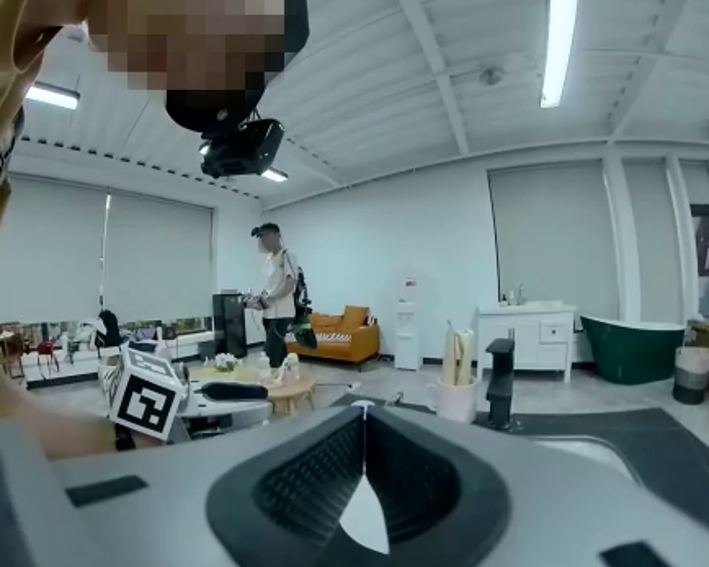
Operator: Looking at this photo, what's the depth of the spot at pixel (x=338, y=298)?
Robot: 373.9 cm
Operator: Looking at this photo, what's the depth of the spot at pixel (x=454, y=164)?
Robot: 286.4 cm
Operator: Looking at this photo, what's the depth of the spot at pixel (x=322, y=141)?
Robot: 268.2 cm
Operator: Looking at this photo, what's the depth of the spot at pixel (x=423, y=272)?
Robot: 308.8 cm
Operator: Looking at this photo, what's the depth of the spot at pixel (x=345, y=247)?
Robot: 367.7 cm
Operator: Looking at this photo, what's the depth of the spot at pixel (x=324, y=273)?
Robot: 386.9 cm
